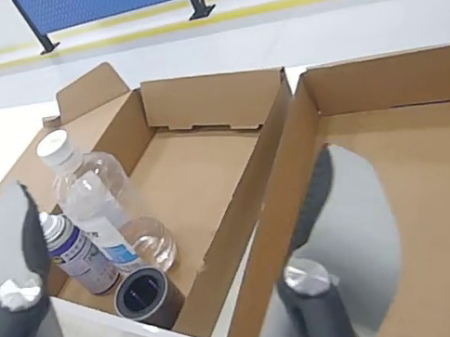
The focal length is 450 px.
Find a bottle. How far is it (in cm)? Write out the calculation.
Position in the image: (96, 194)
Endpoints: (76, 225), (131, 185)
Span in the image = √((131 − 76)² + (225 − 185)²) = 68 px
Physical span ≈ 6.2 cm
Depth = focal length × physical span / span in the image = 450 × 6.2 / 68 = 41.0 cm
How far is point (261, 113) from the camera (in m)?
0.513
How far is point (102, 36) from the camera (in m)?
3.264
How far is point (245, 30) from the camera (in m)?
2.350
